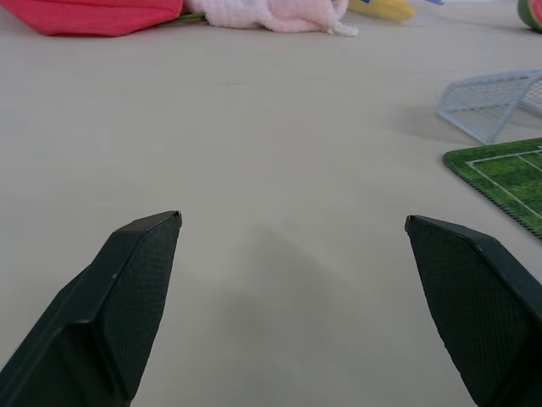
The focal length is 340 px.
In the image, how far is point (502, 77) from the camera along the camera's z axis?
0.742 feet

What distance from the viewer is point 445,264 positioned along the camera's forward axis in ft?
0.26

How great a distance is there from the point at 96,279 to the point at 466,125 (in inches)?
11.60

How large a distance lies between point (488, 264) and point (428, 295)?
2.6cm

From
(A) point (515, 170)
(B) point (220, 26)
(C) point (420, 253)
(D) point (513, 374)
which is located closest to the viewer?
(D) point (513, 374)

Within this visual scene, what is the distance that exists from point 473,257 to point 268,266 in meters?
0.09

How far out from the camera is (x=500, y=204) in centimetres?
19.8

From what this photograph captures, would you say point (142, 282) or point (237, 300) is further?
point (237, 300)

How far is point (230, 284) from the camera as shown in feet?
0.43

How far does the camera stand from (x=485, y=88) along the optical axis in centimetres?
26.1

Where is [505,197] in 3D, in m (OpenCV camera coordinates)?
(0.145, -0.004, 0.205)

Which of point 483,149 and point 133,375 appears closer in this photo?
point 133,375

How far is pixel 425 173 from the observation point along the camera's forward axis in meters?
0.23

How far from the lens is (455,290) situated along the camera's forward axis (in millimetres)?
75

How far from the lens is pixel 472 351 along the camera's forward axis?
0.07m

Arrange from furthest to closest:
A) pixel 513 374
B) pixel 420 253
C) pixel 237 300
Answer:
1. pixel 237 300
2. pixel 420 253
3. pixel 513 374

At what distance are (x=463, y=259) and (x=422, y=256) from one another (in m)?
0.02

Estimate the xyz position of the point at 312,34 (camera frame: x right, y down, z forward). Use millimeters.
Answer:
(53, -225, 440)

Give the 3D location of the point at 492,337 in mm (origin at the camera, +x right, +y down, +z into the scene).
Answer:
(43, 26, 64)

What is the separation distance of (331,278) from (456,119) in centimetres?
21.6

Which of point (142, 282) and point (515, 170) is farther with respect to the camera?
point (515, 170)

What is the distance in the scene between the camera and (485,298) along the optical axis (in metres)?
0.07
